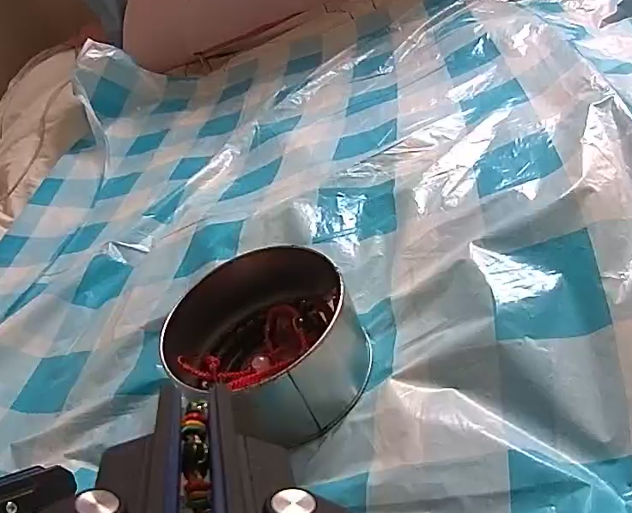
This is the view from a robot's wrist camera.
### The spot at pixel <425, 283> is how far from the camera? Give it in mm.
273 millimetres

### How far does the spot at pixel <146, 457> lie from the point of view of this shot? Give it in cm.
9 centimetres

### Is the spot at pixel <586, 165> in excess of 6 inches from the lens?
yes

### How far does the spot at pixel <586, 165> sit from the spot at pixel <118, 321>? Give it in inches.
13 inches

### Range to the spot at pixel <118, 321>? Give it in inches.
14 inches

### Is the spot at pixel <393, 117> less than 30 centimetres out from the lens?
no

